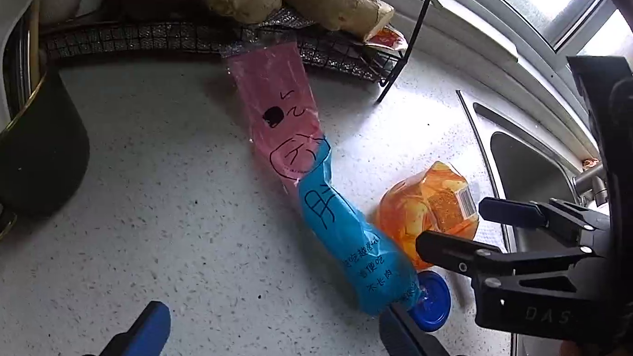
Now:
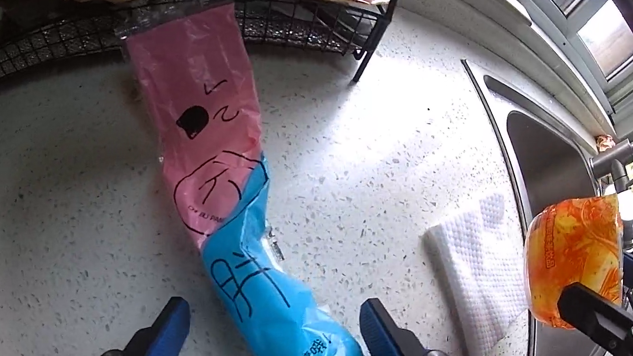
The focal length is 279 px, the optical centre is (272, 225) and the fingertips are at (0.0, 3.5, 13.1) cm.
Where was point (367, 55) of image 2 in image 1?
[389, 84]
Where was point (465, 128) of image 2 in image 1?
[455, 139]
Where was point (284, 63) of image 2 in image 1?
[333, 84]
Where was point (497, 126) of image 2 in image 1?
[480, 140]
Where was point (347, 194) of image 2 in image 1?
[375, 171]
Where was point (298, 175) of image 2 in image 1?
[345, 155]
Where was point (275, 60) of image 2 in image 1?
[327, 81]
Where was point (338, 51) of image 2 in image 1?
[370, 80]
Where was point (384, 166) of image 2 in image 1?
[398, 157]
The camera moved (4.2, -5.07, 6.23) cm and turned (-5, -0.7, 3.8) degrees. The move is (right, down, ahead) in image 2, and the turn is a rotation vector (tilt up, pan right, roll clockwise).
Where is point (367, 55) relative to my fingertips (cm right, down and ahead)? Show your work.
Match in image 1: (389, 84)
Lens distortion: too large to triangulate
Depth ≈ 14.0 cm
Right of the camera ≈ 5.8 cm
Down from the camera ≈ -10.3 cm
Offset = (right, down, depth) - fingertips = (5.8, -10.3, 14.0) - (0.0, 3.5, 13.1) = (5.8, -13.8, 0.9) cm
Is that point where the fingertips would close? no
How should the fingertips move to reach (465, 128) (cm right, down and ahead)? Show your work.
Match in image 1: (455, 139)
Lens distortion: too large to triangulate
Depth ≈ 17.6 cm
Right of the camera ≈ 15.5 cm
Down from the camera ≈ -7.8 cm
Offset = (right, down, depth) - fingertips = (15.5, -7.8, 17.6) - (0.0, 3.5, 13.1) = (15.5, -11.3, 4.5) cm
Is that point where the fingertips would close? no
